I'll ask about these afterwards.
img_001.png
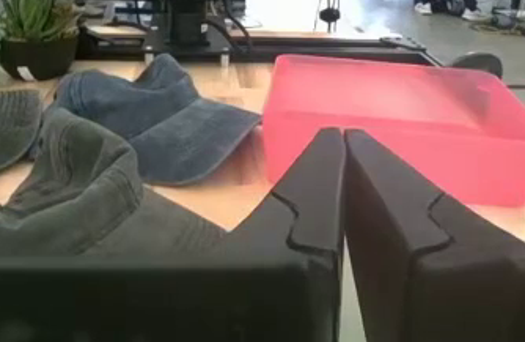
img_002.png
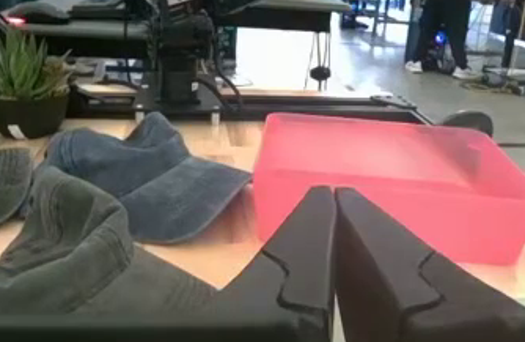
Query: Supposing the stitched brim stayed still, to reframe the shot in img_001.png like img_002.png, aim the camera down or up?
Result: Up.
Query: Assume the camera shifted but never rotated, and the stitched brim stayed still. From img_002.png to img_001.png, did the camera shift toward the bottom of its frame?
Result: Yes.
